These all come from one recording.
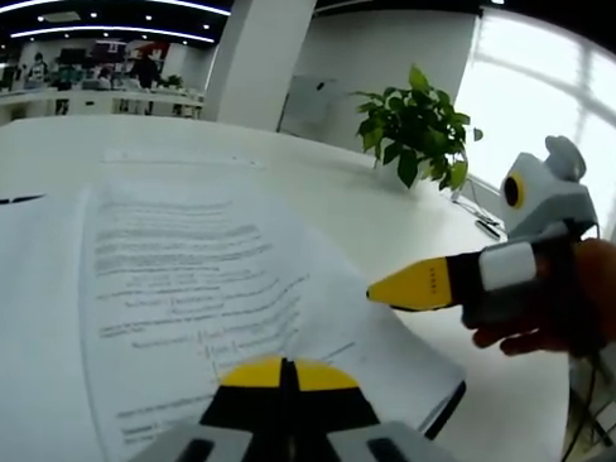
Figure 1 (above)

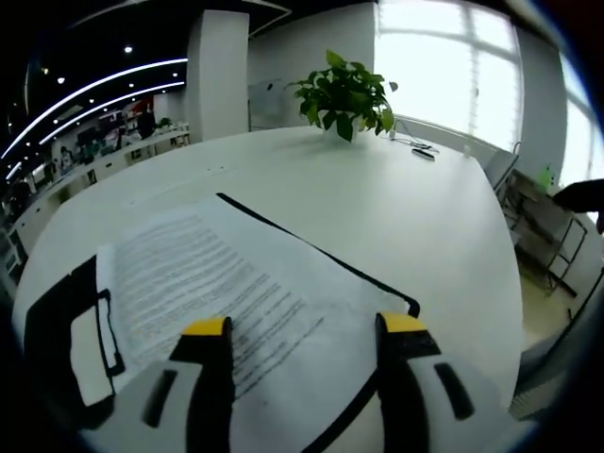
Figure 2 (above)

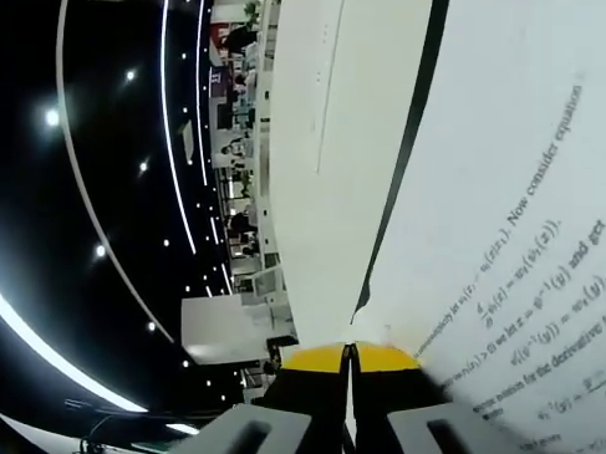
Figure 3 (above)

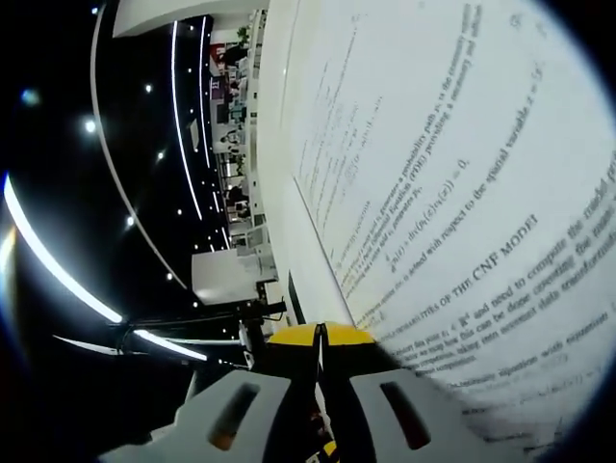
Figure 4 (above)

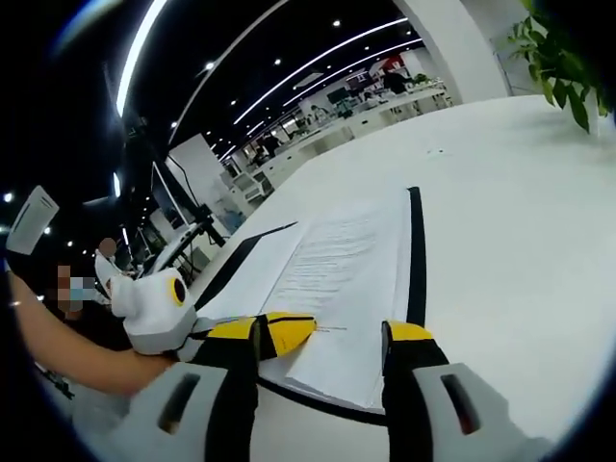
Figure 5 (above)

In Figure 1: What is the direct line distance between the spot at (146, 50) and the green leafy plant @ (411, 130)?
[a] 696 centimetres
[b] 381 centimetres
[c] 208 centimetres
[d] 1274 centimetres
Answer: [a] 696 centimetres
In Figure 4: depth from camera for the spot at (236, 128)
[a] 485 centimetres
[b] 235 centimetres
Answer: [a] 485 centimetres
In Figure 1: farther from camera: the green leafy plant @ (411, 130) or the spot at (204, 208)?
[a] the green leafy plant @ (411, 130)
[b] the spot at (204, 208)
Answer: [a] the green leafy plant @ (411, 130)
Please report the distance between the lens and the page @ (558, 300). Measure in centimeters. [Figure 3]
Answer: 3 centimetres
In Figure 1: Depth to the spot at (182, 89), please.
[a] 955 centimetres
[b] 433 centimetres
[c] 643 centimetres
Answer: [b] 433 centimetres
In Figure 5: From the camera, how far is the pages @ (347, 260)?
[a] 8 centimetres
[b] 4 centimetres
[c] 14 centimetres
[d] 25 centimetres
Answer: [d] 25 centimetres
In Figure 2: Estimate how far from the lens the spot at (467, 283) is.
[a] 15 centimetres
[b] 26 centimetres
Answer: [a] 15 centimetres
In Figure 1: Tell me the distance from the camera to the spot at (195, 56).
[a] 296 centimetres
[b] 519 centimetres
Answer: [b] 519 centimetres
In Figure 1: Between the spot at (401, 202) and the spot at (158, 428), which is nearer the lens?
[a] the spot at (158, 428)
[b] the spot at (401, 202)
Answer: [a] the spot at (158, 428)
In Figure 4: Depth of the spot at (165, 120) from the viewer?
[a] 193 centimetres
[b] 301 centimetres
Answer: [b] 301 centimetres
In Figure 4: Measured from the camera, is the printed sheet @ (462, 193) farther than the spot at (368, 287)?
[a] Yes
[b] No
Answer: [b] No
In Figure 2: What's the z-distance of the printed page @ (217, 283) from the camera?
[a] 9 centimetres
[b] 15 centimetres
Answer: [b] 15 centimetres
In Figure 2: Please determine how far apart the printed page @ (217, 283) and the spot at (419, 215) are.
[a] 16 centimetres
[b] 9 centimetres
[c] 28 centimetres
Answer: [c] 28 centimetres
